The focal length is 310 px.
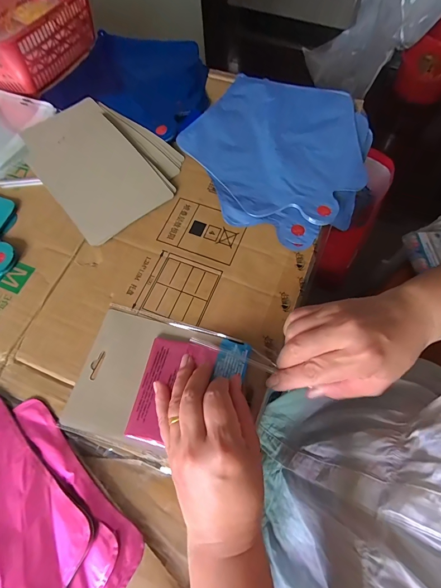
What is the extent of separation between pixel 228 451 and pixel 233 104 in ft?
1.440

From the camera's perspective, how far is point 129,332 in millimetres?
314

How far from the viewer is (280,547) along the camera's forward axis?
1.196 ft

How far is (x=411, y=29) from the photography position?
1313 mm

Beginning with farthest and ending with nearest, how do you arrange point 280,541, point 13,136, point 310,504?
point 13,136
point 280,541
point 310,504

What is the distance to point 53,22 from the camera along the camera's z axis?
17.69 inches

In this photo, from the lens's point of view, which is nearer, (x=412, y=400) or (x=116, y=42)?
(x=412, y=400)

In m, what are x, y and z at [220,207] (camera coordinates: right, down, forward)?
(0.000, -0.102, 0.371)

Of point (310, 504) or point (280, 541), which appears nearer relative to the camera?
point (310, 504)

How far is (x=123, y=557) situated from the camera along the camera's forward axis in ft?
0.787

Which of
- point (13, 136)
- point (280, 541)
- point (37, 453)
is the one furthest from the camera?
point (13, 136)

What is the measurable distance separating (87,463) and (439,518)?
263 mm

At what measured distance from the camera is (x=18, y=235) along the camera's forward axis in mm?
371

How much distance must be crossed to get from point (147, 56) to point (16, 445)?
56.3cm

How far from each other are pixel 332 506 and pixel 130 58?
67.7 centimetres

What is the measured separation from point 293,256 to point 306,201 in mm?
73

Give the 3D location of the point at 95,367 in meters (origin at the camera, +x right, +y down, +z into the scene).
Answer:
(-0.121, 0.071, 0.302)

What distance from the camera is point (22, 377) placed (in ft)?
0.987

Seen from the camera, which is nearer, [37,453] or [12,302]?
[37,453]

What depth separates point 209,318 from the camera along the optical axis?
1.051 feet

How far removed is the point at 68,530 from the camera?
0.244 metres

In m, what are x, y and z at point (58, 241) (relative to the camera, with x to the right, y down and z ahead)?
(-0.185, -0.060, 0.359)

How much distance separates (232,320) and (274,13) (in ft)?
8.679
